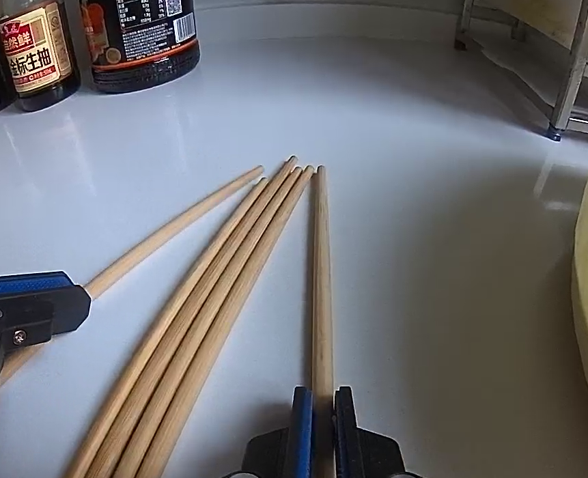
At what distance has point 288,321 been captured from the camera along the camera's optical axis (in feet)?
0.495

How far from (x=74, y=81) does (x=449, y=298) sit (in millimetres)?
381

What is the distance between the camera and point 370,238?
18.2 cm

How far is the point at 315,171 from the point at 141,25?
209mm

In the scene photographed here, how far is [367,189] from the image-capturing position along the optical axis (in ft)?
0.687

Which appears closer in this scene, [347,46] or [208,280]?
[208,280]

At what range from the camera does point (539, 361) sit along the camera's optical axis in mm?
132

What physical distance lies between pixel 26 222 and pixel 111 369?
125mm

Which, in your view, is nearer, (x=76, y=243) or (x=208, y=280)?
(x=208, y=280)

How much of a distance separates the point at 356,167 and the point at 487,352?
0.124m

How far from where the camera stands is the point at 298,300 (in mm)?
158

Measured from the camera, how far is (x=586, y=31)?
7.98 inches

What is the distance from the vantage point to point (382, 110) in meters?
0.280

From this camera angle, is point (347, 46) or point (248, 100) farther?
point (347, 46)

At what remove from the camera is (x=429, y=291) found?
159 millimetres

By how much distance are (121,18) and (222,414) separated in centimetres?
30.9

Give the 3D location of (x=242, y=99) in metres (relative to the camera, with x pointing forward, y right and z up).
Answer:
(0.298, -0.038, 0.104)

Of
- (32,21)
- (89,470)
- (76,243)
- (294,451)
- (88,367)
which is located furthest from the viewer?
(32,21)

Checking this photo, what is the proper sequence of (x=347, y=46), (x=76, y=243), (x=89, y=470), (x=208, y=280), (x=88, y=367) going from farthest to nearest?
(x=347, y=46), (x=76, y=243), (x=208, y=280), (x=88, y=367), (x=89, y=470)

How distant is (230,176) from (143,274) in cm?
7.6

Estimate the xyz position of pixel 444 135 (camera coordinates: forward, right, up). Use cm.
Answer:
(25.6, 9.6, 7.0)

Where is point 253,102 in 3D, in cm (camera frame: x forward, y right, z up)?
(29.4, -3.0, 10.0)

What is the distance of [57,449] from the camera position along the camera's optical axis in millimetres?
113
